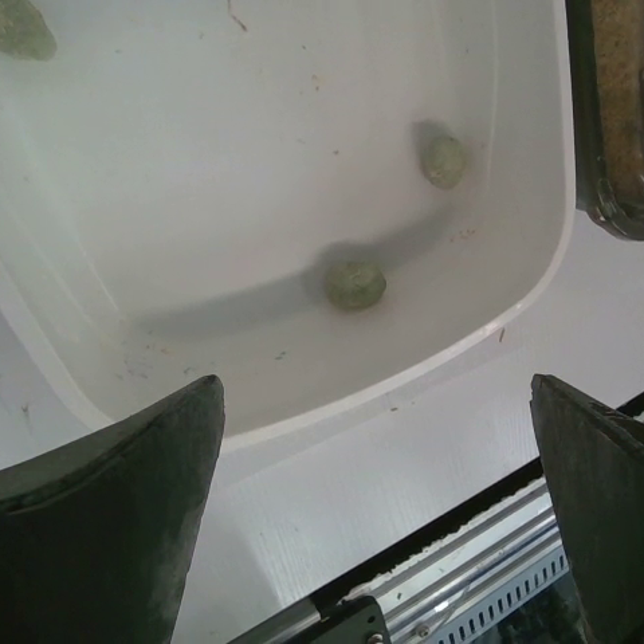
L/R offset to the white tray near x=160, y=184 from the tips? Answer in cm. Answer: left 11.1 cm
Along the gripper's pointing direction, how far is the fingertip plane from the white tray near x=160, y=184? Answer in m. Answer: 0.142 m
